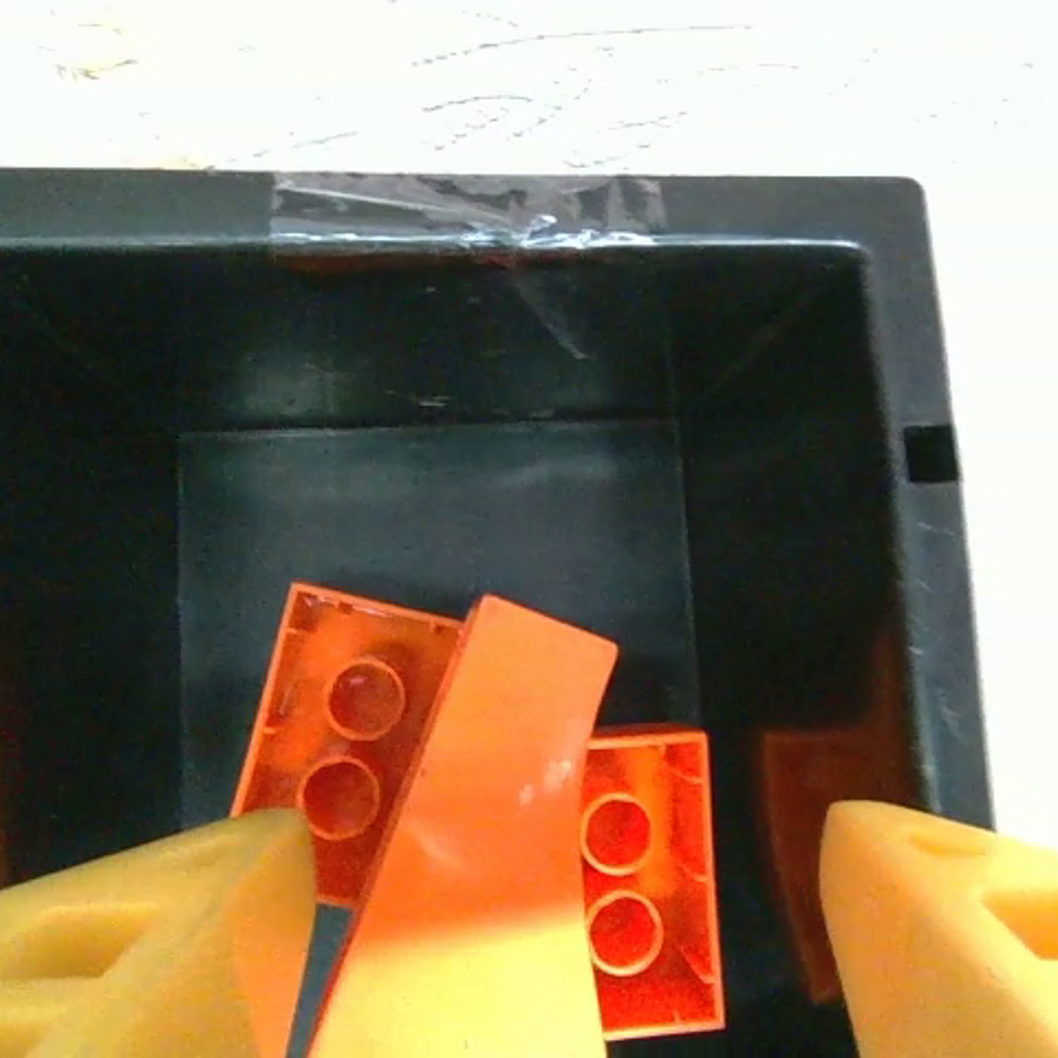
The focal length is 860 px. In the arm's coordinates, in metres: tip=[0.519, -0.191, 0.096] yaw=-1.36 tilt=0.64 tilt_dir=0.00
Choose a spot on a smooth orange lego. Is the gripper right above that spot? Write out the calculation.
Smooth orange lego: at (479, 838)
Spot straight below the gripper: (555, 829)
Offset right in the picture ~ -0.008 m
Offset up in the picture ~ 0.000 m
Picture right, in the arm's axes = (cos(yaw), sin(yaw)) = (cos(-1.36), sin(-1.36)) = (0.209, -0.978)
Picture up, in the arm's axes = (-sin(yaw), cos(yaw)) = (0.978, 0.209)
Move = offset right * picture right + offset up * picture up = -0.008 * (0.209, -0.978) + 0.000 * (0.978, 0.209) = (-0.002, 0.008) m
New position = tip + move = (0.519, -0.191) + (-0.002, 0.008) = (0.517, -0.183) m
Length of the move = sqrt((-0.002)**2 + 0.008**2) = 0.008 m
Lined up (within 0.02 m)? 0.008 < 0.02, so yes
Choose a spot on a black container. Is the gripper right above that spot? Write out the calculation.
Black container: at (942, 333)
Spot straight below the gripper: (555, 829)
Offset right in the picture ~ 0.045 m
Offset up in the picture ~ 0.058 m
Picture right, in the arm's axes = (cos(yaw), sin(yaw)) = (cos(-1.36), sin(-1.36)) = (0.209, -0.978)
Picture up, in the arm's axes = (-sin(yaw), cos(yaw)) = (0.978, 0.209)
Move = offset right * picture right + offset up * picture up = 0.045 * (0.209, -0.978) + 0.058 * (0.978, 0.209) = (0.066, -0.032) m
New position = tip + move = (0.519, -0.191) + (0.066, -0.032) = (0.585, -0.223) m
Length of the move = sqrt(0.066**2 + (-0.032)**2) = 0.073 m
Lined up (within 0.02 m)? 0.073 >= 0.02, so no
